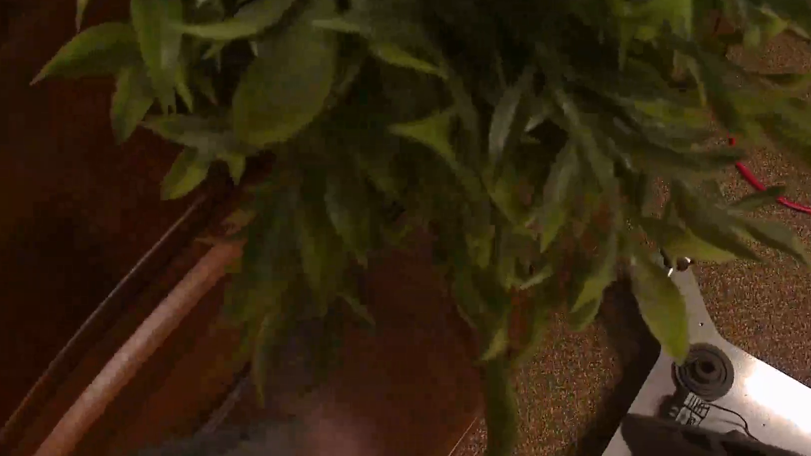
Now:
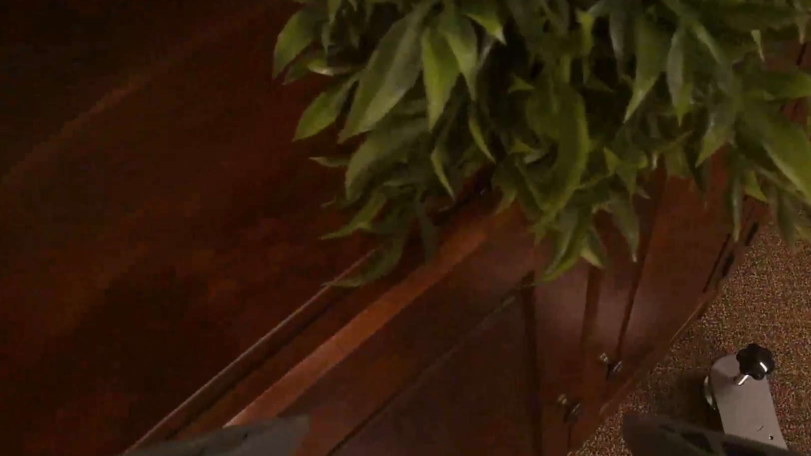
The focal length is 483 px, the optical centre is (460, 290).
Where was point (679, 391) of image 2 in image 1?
[611, 293]
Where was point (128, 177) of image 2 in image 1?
[8, 135]
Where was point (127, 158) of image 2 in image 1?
[6, 118]
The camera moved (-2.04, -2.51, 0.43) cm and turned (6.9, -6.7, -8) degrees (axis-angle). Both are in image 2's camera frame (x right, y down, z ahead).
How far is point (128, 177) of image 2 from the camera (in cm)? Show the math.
In image 1: (8, 135)
Lens distortion: too large to triangulate
Depth by eye ~ 26.0 cm
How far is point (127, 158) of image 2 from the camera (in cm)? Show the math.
In image 1: (6, 118)
Lens distortion: too large to triangulate
Depth by eye ~ 27.1 cm
